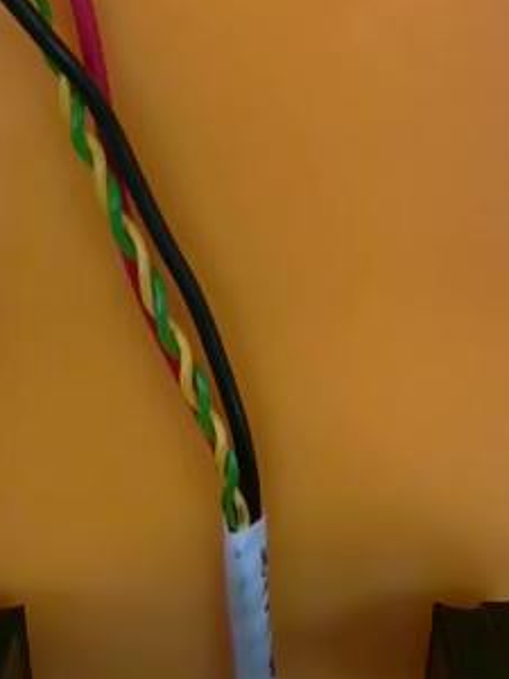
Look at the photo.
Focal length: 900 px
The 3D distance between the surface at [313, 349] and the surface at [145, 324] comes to 1.7 cm.
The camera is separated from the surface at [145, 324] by 9.2 cm.
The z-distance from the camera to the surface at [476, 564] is 10.6 cm.
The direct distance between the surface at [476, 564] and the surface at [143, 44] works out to 6.8 cm.
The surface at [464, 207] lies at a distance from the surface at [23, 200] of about 4.3 cm.
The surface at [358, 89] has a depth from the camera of 8.2 cm.
